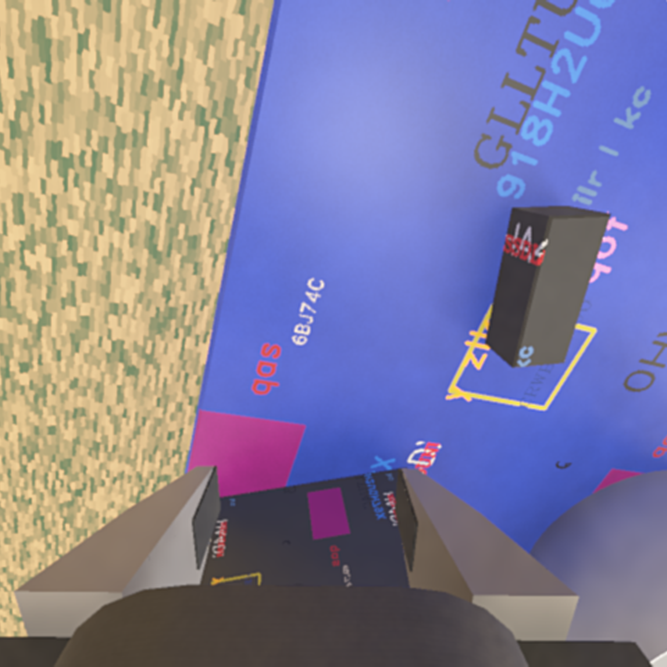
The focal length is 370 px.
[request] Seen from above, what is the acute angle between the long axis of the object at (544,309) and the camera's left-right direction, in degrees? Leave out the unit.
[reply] 90
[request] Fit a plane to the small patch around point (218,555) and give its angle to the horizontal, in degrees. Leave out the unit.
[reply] 90
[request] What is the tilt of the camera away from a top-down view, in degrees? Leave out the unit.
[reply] 28
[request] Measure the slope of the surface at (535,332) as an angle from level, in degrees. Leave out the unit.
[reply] 0
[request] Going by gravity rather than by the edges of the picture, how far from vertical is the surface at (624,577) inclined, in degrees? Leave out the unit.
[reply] 12
